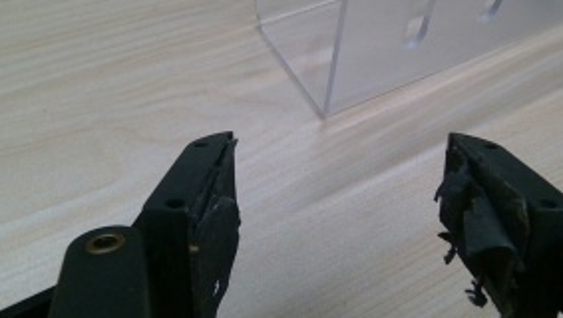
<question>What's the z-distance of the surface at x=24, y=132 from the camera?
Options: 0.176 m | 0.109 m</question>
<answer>0.176 m</answer>
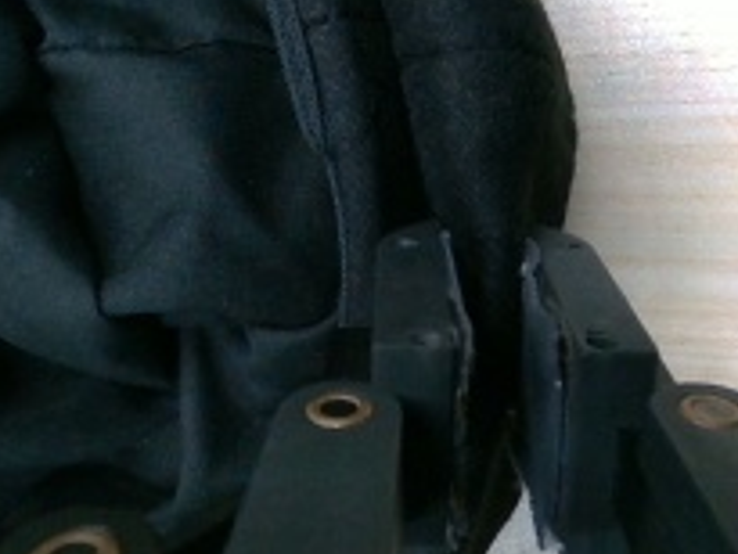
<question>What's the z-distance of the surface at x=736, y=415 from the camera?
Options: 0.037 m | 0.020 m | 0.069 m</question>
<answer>0.069 m</answer>
